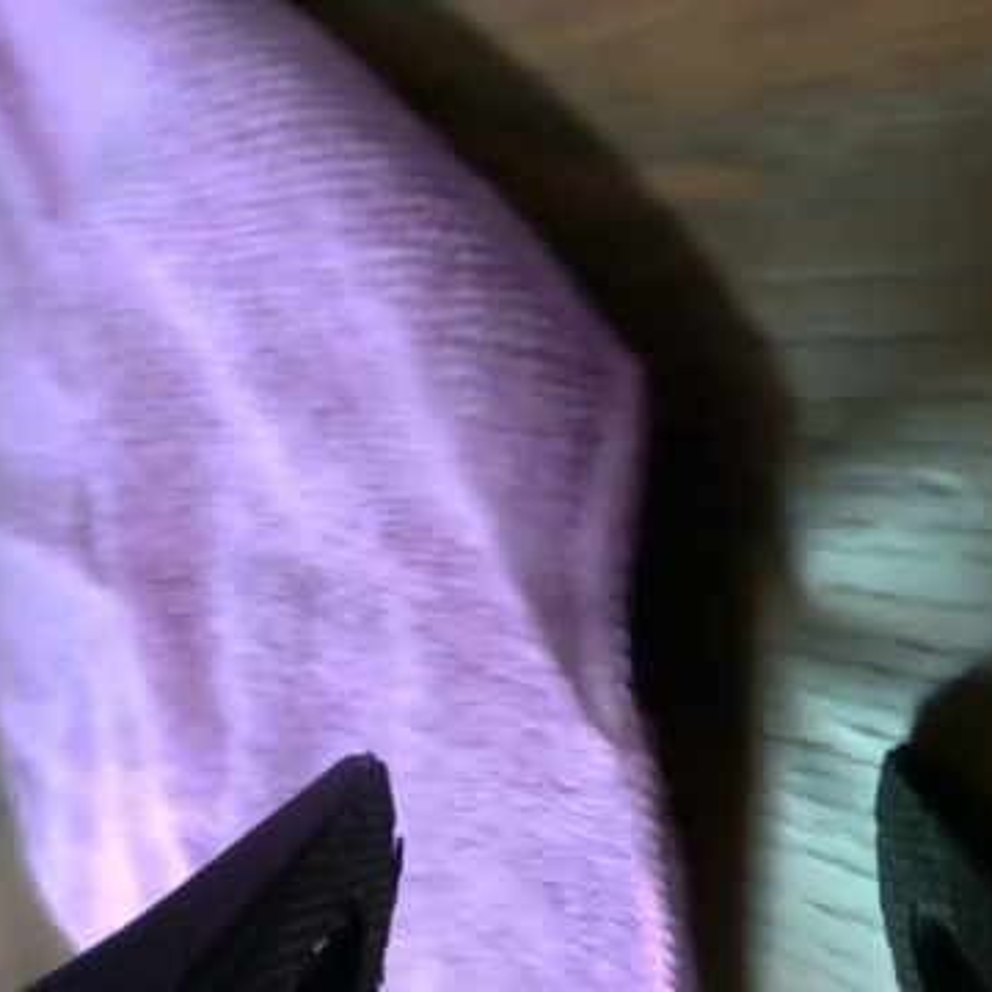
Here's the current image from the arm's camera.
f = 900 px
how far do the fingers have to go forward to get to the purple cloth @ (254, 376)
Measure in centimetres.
6.5 cm along the approach axis.
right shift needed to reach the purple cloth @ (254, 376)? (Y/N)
N
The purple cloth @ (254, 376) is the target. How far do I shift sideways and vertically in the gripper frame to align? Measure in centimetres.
Move 5.9 cm to the left and 2.9 cm up.
